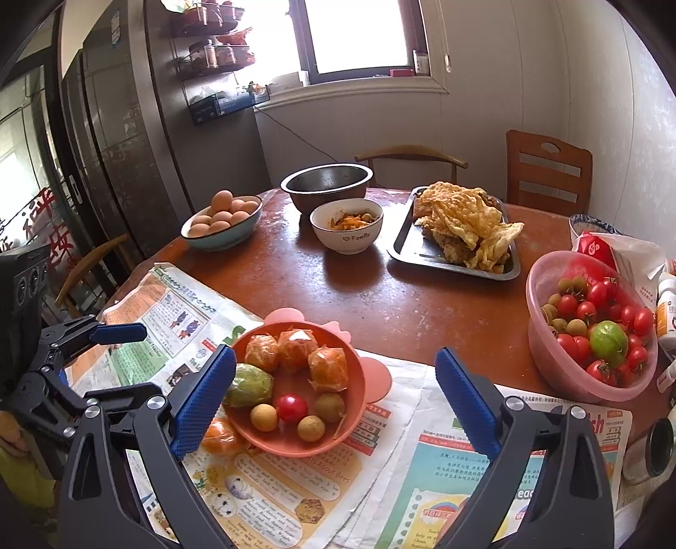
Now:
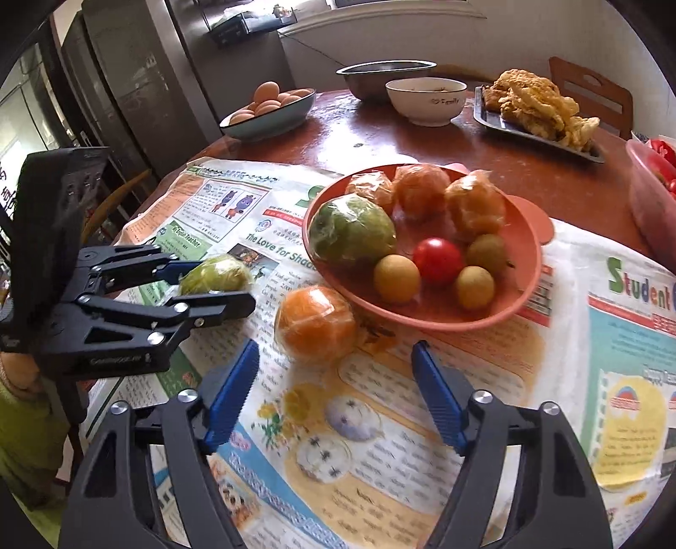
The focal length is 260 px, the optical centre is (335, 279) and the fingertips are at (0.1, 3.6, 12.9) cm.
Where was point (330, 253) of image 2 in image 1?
[224, 402]
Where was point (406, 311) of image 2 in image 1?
[270, 437]
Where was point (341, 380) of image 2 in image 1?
[234, 466]
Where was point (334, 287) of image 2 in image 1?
[228, 419]
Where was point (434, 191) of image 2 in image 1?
[301, 357]
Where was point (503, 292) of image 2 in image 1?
[333, 432]
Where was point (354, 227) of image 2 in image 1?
[235, 392]
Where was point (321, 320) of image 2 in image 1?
[216, 440]
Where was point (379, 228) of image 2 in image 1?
[252, 390]
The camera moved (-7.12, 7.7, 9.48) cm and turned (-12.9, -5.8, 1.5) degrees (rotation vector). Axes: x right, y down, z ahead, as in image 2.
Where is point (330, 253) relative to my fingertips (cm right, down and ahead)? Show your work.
In image 1: (224, 402)
Lens distortion: too large to triangulate
Depth: about 13.0 cm
Right of the camera = (x - centre x) * depth / focal length = (330 - 335) * 13.0 / 260 = -0.2 cm
Down from the camera = (y - centre y) * depth / focal length = (253 - 279) * 13.0 / 260 = -1.3 cm
From the fingertips = (right, down, depth) - fingertips = (-0.2, -1.3, 13.0) - (0.1, 3.6, 12.9) = (-0.3, -4.9, 0.1) cm
If I closed now, would that point be between the fingertips? no
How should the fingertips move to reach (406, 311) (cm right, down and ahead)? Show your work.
In image 1: (270, 437)
Lens distortion: too large to triangulate
Depth: about 13.4 cm
Right of the camera = (x - centre x) * depth / focal length = (406 - 335) * 13.4 / 260 = 3.7 cm
Down from the camera = (y - centre y) * depth / focal length = (311 - 279) * 13.4 / 260 = 1.6 cm
From the fingertips = (right, down, depth) - fingertips = (3.7, 1.6, 13.4) - (0.1, 3.6, 12.9) = (3.6, -2.0, 0.5) cm
If I closed now, would that point be between the fingertips? maybe
